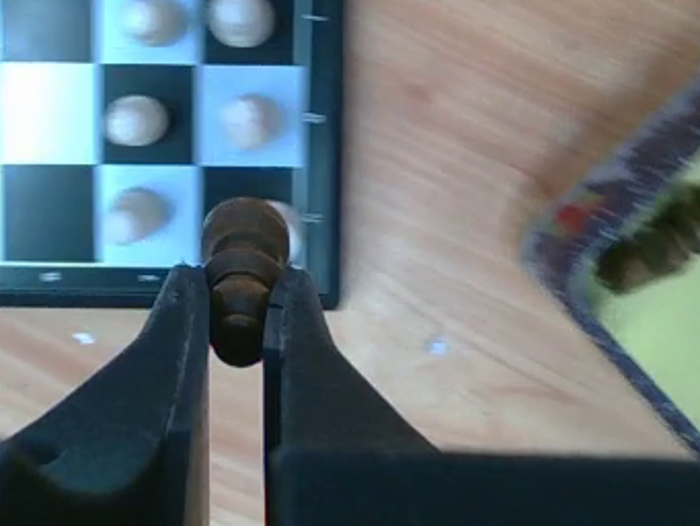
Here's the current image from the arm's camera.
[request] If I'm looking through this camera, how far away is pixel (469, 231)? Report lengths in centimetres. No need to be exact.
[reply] 30 centimetres
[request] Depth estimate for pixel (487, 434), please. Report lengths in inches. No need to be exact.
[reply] 13 inches
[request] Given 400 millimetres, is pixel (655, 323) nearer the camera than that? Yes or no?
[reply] yes
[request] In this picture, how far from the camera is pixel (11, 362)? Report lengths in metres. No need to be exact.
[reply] 0.30 metres
